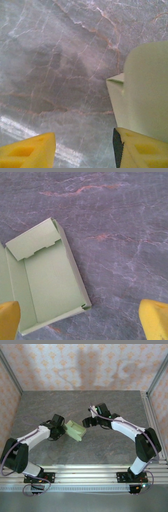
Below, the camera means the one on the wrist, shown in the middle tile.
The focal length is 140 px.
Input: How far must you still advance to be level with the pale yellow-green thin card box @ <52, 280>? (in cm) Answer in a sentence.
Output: In the gripper's forward direction, the gap from the tips to the pale yellow-green thin card box @ <52, 280> measures 12.8 cm.
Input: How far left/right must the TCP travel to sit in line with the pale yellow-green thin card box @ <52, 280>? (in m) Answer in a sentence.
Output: The left/right gap between the gripper fingers and the pale yellow-green thin card box @ <52, 280> measures 0.046 m left.
